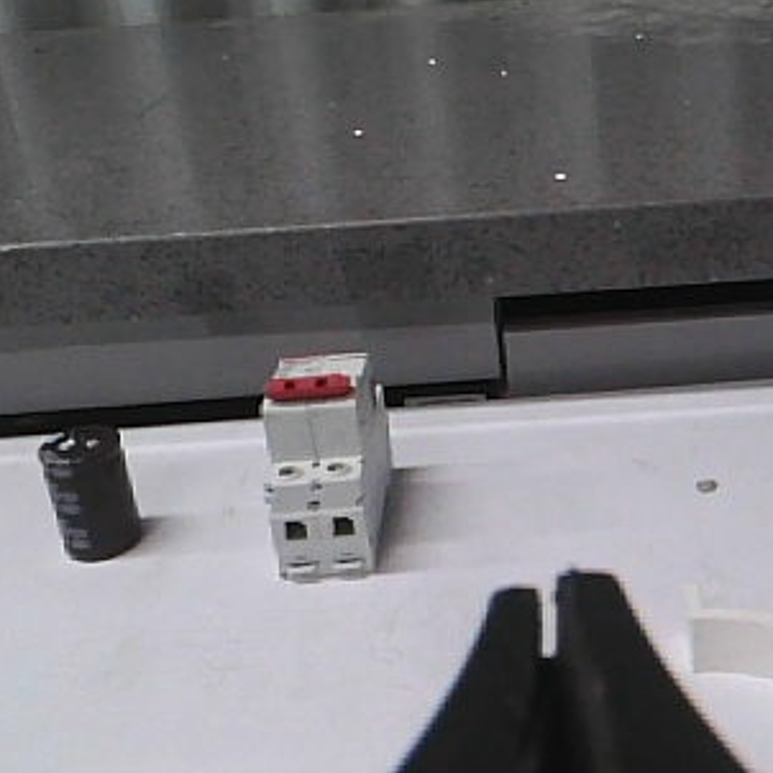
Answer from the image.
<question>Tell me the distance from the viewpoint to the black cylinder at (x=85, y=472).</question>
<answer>482 mm.</answer>
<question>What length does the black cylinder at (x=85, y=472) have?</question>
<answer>54 mm.</answer>
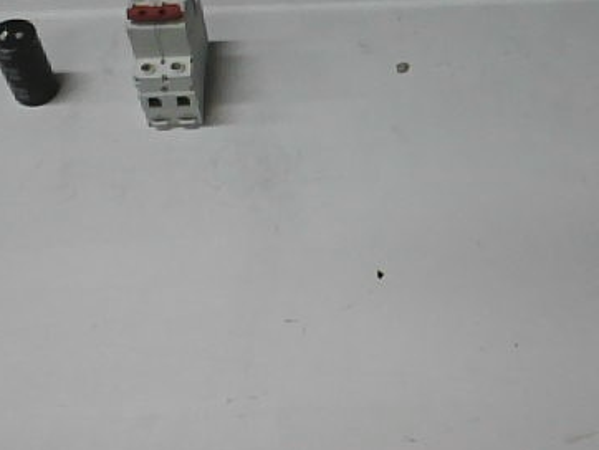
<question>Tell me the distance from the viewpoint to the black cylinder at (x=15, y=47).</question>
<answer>501 mm.</answer>
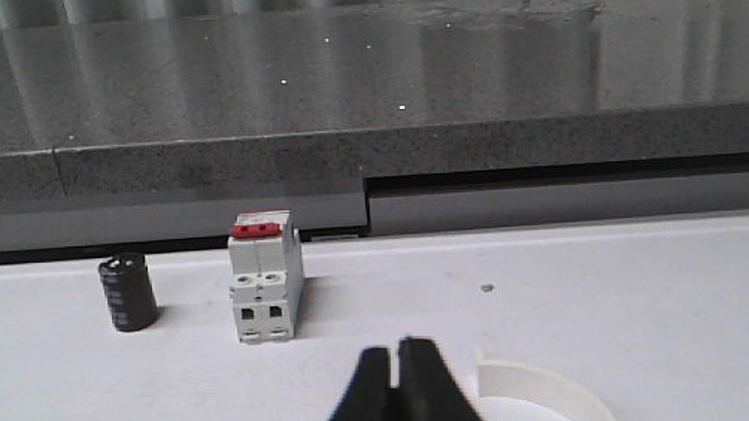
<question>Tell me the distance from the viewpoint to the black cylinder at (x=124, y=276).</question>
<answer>481 mm.</answer>
